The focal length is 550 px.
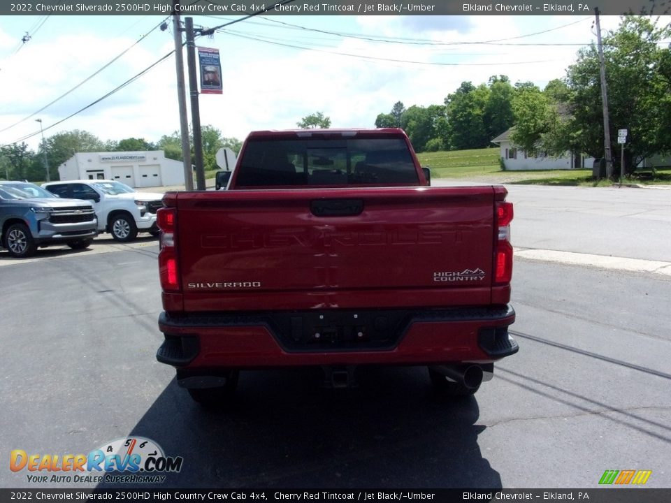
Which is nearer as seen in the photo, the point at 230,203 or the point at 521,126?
the point at 230,203

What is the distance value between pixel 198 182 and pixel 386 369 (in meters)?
15.7

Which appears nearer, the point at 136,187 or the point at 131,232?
the point at 131,232

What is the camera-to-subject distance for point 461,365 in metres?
3.50

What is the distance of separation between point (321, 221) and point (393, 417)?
170cm

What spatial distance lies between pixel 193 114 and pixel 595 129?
26704 millimetres

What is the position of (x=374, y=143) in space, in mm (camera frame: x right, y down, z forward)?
(365, -1016, 5211)

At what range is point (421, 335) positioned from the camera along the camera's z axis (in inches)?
128

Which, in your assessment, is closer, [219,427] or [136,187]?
[219,427]

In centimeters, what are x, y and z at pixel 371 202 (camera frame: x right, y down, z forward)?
(21, -29, 322)

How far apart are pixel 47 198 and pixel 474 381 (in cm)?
1409

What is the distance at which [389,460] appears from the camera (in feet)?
11.2

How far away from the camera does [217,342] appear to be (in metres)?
3.24

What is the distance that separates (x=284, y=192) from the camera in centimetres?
319

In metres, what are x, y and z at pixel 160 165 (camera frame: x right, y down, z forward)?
(-24.33, -11.99, 76.94)

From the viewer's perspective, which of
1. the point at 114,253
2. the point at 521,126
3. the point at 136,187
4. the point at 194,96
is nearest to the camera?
the point at 114,253

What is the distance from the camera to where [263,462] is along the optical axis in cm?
343

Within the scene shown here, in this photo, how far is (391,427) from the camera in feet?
12.7

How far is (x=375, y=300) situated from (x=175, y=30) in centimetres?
1764

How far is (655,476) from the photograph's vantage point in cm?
316

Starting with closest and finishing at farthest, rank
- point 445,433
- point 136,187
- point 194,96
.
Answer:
point 445,433, point 194,96, point 136,187

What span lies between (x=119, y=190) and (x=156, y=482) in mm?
15159

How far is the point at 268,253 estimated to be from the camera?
3213 millimetres
